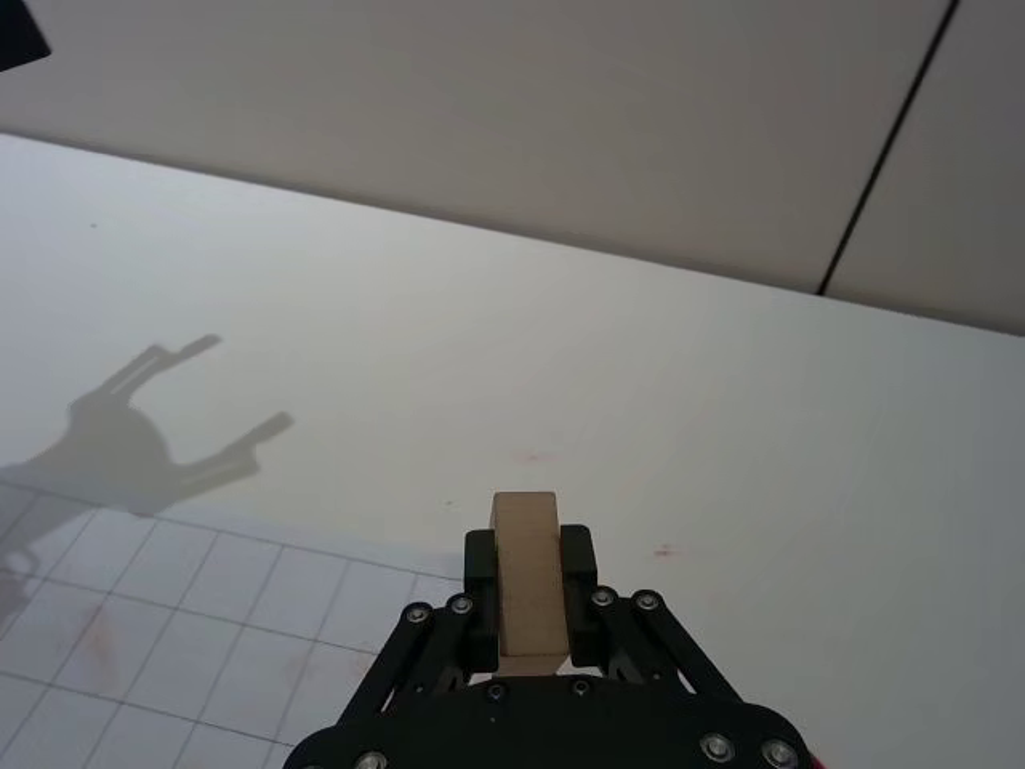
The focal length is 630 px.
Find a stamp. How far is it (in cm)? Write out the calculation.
Location: (526, 585)
Edges: (498, 584), (561, 581)
Span in pixels = sqrt((561 - 498)^2 + (584 - 581)^2) = 63 px
True span ≈ 1.6 cm
Depth = focal length * true span / span in pixels = 630 * 1.6 / 63 = 16.0 cm
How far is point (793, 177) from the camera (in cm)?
35.7
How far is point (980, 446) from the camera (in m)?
0.33
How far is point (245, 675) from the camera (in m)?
0.26
